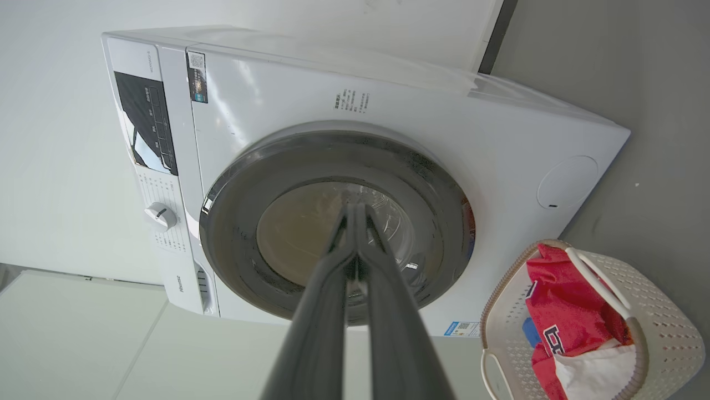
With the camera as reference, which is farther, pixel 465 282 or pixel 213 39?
pixel 465 282

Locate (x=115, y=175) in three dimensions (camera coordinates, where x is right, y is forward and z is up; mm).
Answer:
(-949, 1075, 85)

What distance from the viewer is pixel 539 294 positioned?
0.443 m

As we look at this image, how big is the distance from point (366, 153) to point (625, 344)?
0.466 meters

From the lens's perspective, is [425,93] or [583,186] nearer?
[425,93]

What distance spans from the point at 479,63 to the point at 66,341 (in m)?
1.722

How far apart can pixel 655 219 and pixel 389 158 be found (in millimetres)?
440

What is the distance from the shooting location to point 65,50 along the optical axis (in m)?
0.829

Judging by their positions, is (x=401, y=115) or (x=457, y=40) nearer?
(x=401, y=115)

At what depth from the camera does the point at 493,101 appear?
402mm

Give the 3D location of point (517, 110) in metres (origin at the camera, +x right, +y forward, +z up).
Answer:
(0.250, 0.409, 0.129)

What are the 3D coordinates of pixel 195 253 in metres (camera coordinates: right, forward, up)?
(-0.326, 0.566, -0.118)

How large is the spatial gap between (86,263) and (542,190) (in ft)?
6.308

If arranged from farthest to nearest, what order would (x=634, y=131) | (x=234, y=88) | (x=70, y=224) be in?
(x=70, y=224) → (x=634, y=131) → (x=234, y=88)

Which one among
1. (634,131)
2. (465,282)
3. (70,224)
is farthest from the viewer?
(70,224)

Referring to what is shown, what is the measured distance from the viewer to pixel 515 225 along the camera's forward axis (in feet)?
1.742

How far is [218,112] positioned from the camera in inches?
15.80

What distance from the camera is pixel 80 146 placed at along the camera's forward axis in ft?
3.306

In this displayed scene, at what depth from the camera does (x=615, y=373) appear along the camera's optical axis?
358 millimetres

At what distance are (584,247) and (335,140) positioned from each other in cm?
53.3

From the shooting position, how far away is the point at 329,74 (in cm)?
37.5

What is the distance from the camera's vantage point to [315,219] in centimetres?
54.4

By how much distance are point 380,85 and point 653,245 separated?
19.51 inches
